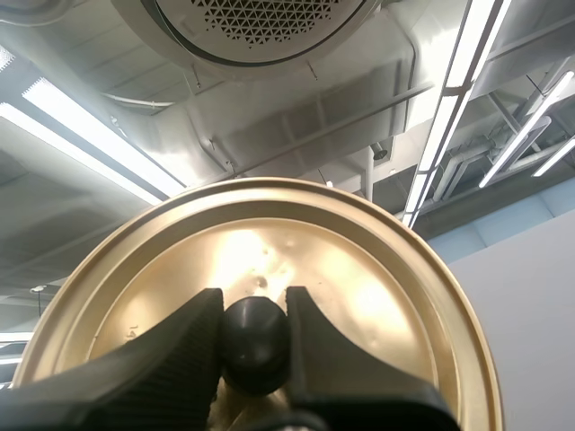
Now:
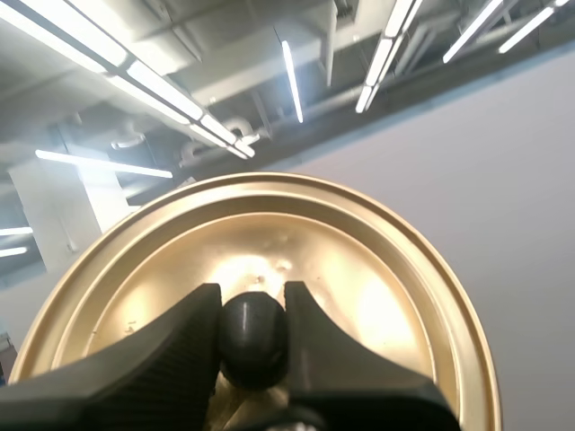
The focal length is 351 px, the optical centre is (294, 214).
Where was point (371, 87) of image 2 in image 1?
[411, 213]
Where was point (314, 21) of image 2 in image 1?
[354, 161]
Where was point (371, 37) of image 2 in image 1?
[407, 170]
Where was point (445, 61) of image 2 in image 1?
[481, 186]
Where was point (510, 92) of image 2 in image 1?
[530, 239]
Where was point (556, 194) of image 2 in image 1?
out of view
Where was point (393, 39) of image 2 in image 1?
[427, 172]
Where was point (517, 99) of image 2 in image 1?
[538, 245]
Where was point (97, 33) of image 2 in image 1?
[176, 185]
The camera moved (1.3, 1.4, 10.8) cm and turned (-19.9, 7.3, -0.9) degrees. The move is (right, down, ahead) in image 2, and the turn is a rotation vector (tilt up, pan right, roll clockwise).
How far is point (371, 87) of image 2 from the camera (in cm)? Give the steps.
In image 1: (411, 213)
Lens distortion: small
With the camera's turn undone = (411, 213) rotated by (19.9, -7.3, 0.9) degrees = (369, 90)
Shift in y = 90 - 87 = 3 px, too small to triangulate
Depth: about 425.9 cm
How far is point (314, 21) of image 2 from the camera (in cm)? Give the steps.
In image 1: (354, 161)
Lens distortion: small
With the camera's turn undone = (354, 161) rotated by (19.9, -7.3, 0.9) degrees = (315, 26)
Shift in y = 26 - 21 = 5 px, too small to triangulate
Depth: about 348.3 cm
